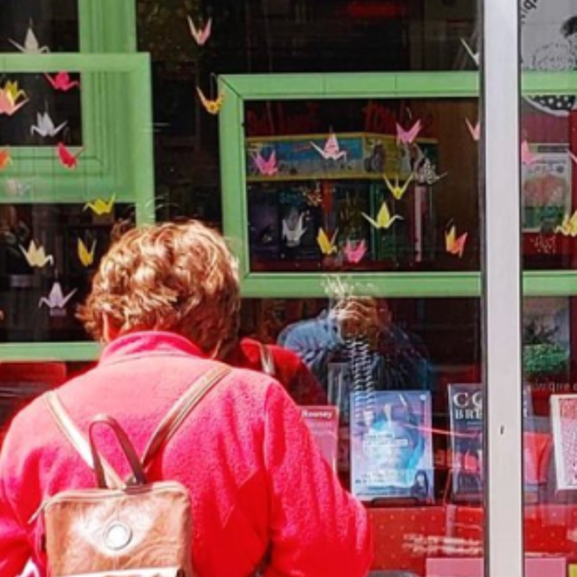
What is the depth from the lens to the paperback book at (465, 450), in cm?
401.6
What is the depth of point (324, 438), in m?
4.14
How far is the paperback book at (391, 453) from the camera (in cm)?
412.9
